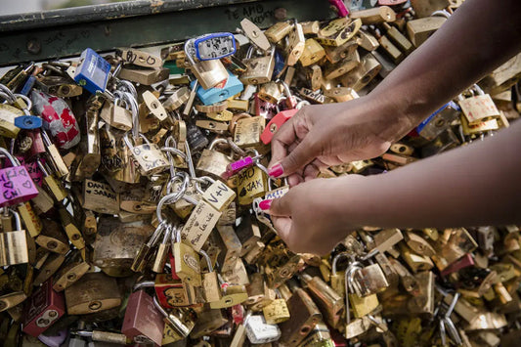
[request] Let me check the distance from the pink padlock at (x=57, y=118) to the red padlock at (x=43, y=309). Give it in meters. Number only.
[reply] 0.190
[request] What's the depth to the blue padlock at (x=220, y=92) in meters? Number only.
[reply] 0.632
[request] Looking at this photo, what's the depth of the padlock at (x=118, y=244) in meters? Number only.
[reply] 0.603
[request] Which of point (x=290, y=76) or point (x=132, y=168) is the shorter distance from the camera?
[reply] point (x=132, y=168)
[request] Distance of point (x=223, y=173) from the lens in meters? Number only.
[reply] 0.615
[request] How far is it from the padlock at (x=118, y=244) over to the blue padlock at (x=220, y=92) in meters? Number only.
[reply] 0.194
